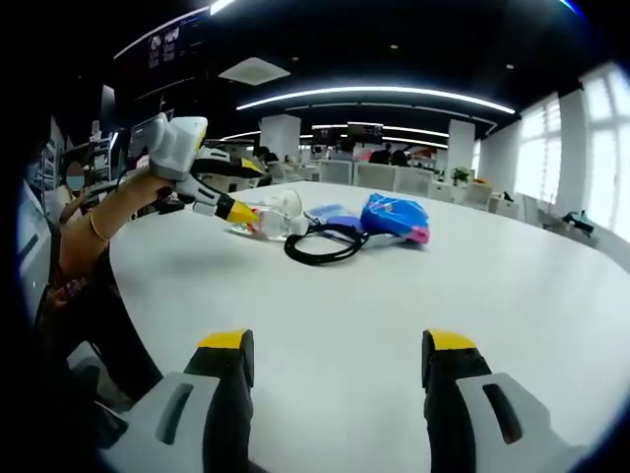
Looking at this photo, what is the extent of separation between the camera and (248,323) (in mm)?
174

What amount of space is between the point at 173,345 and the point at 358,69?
434.4cm

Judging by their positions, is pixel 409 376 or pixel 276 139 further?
pixel 276 139

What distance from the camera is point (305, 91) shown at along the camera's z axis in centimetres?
389.6

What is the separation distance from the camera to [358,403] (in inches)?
4.31

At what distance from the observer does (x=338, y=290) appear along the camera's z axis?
240mm

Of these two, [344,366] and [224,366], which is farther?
[344,366]

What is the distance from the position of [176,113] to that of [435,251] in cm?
590.1

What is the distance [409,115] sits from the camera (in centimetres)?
481.9

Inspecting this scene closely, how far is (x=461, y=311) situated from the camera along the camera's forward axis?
0.658 ft

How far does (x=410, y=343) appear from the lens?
16.3 cm

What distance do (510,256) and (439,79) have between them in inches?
161.30

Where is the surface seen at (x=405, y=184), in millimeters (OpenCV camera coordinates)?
(791, -602, 2127)

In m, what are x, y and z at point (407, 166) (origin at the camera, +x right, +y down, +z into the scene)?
(1.045, -1.037, 2.672)

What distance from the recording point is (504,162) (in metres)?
3.473

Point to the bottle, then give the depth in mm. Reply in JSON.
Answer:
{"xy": [266, 219], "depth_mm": 354}

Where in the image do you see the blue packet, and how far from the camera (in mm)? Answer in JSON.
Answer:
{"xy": [396, 217], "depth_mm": 373}

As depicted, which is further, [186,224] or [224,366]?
[186,224]

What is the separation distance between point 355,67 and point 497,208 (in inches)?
133.84
